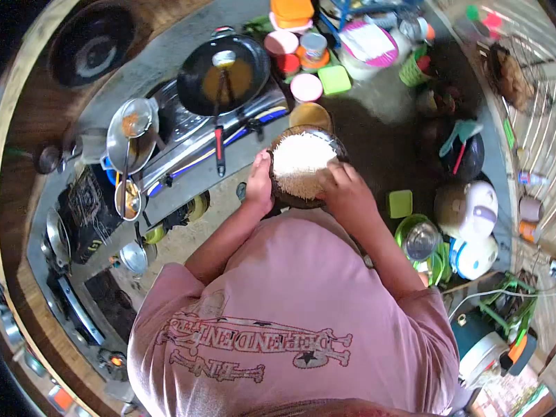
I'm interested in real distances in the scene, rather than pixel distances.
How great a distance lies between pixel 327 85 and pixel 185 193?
2.396 ft

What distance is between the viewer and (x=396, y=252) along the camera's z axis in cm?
39.9

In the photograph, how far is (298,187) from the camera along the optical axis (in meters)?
0.471

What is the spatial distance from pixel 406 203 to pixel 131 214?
128.5cm

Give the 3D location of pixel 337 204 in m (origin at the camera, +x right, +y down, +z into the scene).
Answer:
(0.116, -0.007, 0.407)

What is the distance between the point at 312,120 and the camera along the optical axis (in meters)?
0.694

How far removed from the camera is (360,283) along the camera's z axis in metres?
0.299

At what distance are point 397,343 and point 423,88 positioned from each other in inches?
41.34

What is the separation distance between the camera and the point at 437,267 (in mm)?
781

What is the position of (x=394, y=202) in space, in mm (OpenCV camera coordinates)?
(460, -27, 753)

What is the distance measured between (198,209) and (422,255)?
4.552ft

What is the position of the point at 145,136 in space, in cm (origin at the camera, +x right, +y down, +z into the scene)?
(-51.9, -28.1, 67.7)

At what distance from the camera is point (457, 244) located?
2.323 ft

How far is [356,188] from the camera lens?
15.52 inches

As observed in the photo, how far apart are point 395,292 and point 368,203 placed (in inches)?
8.26

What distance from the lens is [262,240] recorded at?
1.317ft

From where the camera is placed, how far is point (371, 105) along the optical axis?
77.4 centimetres

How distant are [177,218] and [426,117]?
1.508m
